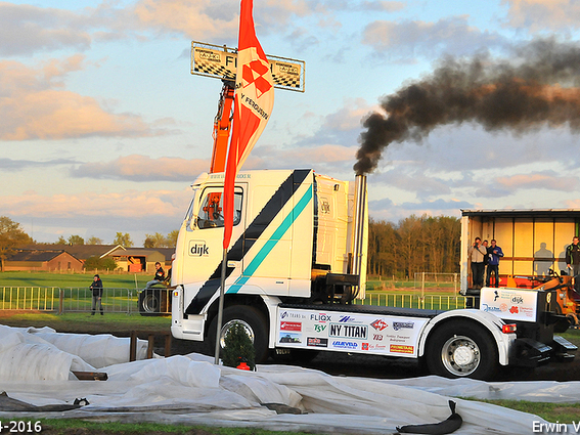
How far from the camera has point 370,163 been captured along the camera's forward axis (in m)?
14.2

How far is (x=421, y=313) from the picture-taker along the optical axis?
10079mm

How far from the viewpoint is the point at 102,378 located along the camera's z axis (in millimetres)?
6921

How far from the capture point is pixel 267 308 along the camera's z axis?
10913 millimetres

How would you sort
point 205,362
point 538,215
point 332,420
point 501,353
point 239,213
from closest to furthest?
point 332,420, point 205,362, point 501,353, point 239,213, point 538,215

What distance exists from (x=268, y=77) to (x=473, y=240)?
13911 mm

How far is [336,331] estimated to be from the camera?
1033 cm

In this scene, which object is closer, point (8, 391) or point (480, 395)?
point (8, 391)

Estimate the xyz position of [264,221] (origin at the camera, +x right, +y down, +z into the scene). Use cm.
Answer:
(-44, 7, 1100)

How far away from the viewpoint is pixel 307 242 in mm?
10853

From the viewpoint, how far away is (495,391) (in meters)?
8.03

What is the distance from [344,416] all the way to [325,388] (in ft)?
3.24

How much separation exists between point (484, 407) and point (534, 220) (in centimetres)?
1627

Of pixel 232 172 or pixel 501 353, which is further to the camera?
pixel 501 353

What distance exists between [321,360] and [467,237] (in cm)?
861

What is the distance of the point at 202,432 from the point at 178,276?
6.13 metres

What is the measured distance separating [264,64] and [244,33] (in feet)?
1.63

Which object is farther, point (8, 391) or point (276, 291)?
point (276, 291)

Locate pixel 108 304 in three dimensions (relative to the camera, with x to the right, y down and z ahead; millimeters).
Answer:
(-8384, 4026, 29341)

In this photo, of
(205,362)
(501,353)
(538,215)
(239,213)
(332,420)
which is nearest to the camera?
(332,420)

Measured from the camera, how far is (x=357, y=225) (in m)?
11.9

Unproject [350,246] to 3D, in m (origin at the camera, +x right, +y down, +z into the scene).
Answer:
(1.13, 0.53, 11.85)

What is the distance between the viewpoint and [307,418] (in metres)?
5.92
